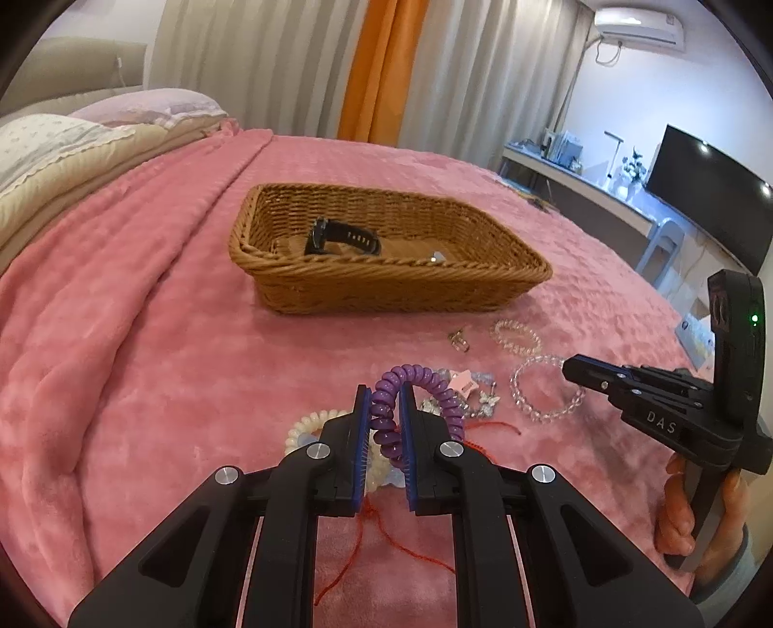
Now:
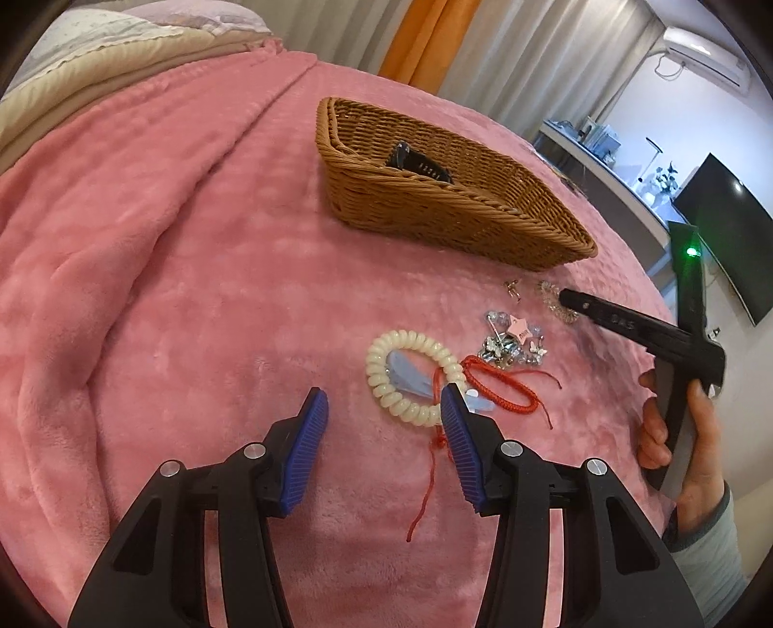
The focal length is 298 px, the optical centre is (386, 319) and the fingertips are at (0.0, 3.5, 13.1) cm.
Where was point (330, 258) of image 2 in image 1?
[257, 350]
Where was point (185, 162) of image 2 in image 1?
[135, 275]
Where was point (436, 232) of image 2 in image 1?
[367, 301]
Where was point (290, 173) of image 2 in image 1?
[228, 269]
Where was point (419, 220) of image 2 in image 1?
[345, 294]
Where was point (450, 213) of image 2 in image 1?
[370, 283]
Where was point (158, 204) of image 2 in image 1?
[111, 321]
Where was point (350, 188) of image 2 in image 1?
[264, 283]
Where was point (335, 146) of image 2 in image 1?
[241, 247]
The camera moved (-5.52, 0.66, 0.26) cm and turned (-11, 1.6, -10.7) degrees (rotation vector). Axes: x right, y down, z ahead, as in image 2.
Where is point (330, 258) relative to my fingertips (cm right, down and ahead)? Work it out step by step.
Same point in image 1: (257, 350)
Lens distortion: too large to triangulate
Depth ≈ 18.0 cm
Right of the camera = (x − centre x) × depth / focal length = (330 − 386) × 18.0 / 298 = -3.4 cm
Down from the camera = (y − centre y) × depth / focal length = (258 − 319) × 18.0 / 298 = -3.7 cm
Offset = (right, down, depth) − fingertips = (-3.4, -3.7, 18.0) − (0.0, 3.5, 13.1) = (-3.4, -7.2, 4.9) cm
Would the fingertips close on that exact spot? no
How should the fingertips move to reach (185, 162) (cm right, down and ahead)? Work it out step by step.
Same point in image 1: (135, 275)
Lens distortion: too large to triangulate
Depth ≈ 16.6 cm
Right of the camera ≈ -15.4 cm
Down from the camera ≈ -12.0 cm
Offset = (right, down, depth) − fingertips = (-15.4, -12.0, 16.6) − (0.0, 3.5, 13.1) = (-15.4, -15.5, 3.5) cm
Would the fingertips close on that exact spot? no
